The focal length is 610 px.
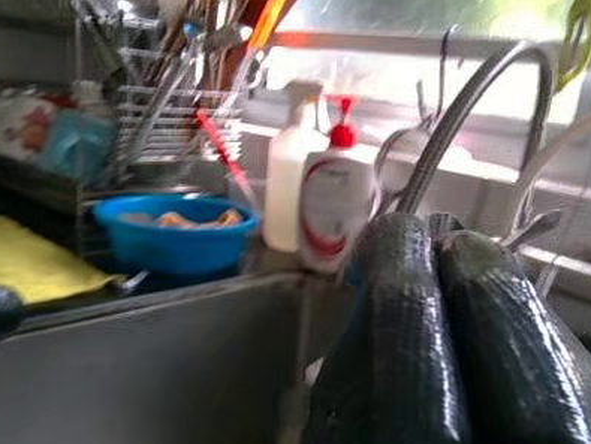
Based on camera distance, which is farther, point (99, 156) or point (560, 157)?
point (99, 156)

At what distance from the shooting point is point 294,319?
2.181ft

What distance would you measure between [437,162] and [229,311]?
0.964 ft

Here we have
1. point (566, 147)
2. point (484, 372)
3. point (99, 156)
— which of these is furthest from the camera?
point (99, 156)

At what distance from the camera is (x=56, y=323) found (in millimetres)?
488

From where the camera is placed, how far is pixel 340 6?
78.1 centimetres

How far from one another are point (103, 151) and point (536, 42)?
51.6 cm

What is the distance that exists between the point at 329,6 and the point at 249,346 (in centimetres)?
45.0

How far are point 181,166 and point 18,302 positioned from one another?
62.4 centimetres

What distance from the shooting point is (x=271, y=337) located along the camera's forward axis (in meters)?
0.64

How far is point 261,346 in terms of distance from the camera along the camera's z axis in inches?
25.07

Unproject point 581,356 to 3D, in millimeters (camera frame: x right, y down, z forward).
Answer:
(30, 14, 60)

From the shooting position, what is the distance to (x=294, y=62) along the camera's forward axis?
2.563ft

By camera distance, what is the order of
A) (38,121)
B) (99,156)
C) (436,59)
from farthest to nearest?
(38,121)
(99,156)
(436,59)

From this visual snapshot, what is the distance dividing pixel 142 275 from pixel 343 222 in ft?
0.67

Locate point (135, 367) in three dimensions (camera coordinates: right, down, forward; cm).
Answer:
(-13.8, 12.7, 53.8)

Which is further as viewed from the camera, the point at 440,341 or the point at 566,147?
the point at 566,147

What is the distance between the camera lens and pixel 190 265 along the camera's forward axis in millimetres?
598

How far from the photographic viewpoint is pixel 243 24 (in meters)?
0.69

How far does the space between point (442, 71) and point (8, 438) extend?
1.649ft

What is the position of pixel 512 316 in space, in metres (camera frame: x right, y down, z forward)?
(0.023, 0.010, 0.062)

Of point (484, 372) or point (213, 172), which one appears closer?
point (484, 372)

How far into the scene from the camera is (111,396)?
0.53m
